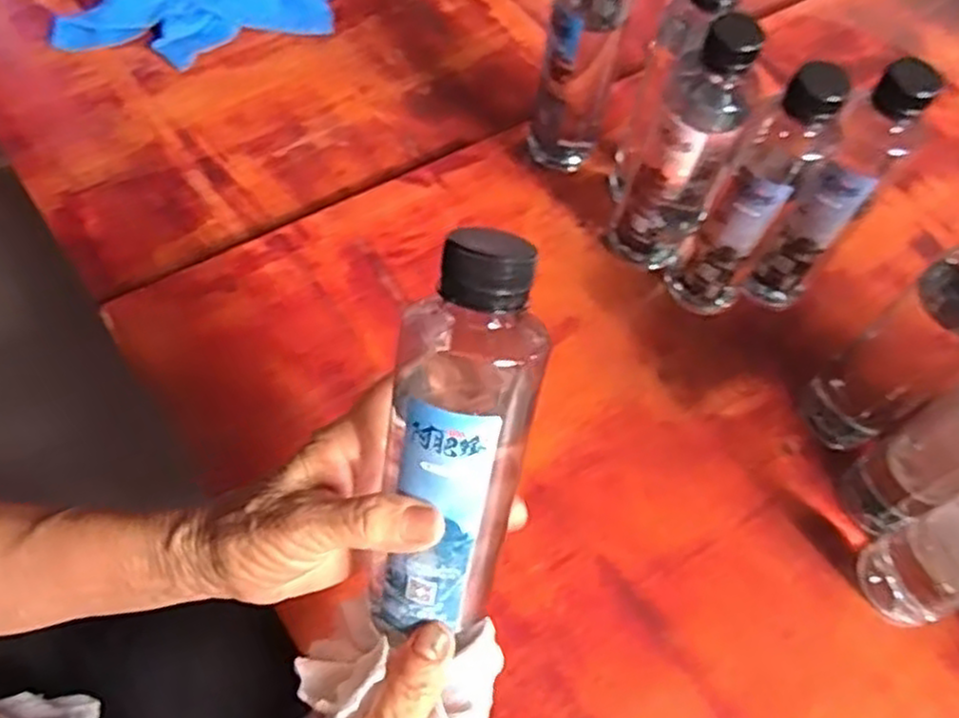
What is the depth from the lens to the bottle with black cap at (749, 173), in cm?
48.9
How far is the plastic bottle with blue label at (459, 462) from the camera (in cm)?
29.1
